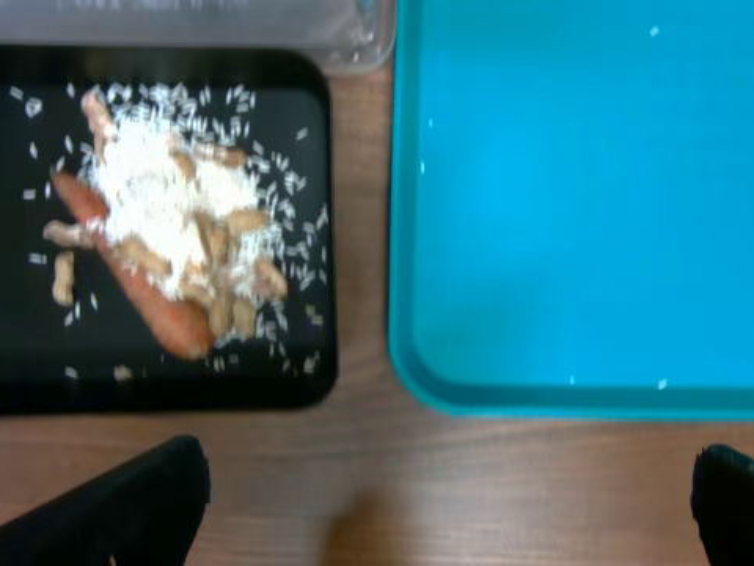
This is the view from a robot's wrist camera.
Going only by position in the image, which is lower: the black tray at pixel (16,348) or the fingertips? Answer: The fingertips are lower in the image.
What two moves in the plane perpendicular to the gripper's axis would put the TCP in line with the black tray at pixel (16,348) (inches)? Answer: Move 10.0in to the left and 3.6in down.
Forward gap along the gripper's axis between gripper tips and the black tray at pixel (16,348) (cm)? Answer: 17.7cm from the fingertips.
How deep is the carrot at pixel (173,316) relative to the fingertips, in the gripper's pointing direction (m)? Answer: About 0.168m along the axis.
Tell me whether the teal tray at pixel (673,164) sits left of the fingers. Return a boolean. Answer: false
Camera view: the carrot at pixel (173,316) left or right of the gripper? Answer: Left for the carrot at pixel (173,316).
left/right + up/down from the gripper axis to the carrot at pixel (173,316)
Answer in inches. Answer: Move 5.9in to the left and 2.5in down.
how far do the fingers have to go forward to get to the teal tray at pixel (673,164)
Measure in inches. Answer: The teal tray at pixel (673,164) is 9.4in ahead.
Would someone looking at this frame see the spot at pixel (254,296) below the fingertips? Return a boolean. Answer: False.
